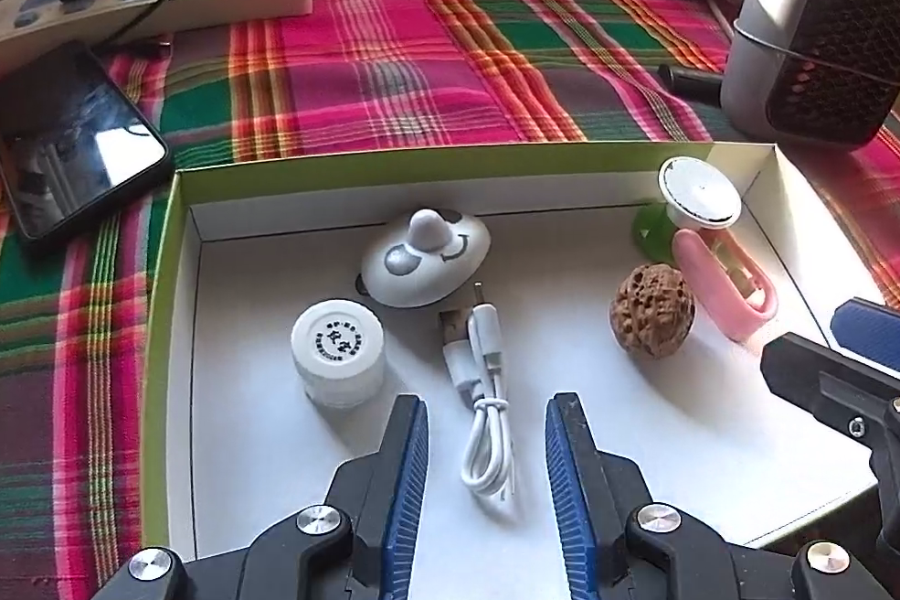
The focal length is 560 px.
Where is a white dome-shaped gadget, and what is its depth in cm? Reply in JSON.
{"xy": [427, 257], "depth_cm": 17.2}
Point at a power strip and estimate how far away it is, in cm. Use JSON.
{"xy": [139, 3], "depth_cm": 25.9}
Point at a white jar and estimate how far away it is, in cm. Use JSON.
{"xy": [337, 353], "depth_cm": 15.0}
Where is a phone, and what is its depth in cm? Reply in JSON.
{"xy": [70, 144], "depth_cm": 20.0}
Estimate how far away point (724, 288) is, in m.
0.189
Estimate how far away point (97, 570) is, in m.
0.115
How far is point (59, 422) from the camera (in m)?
0.139
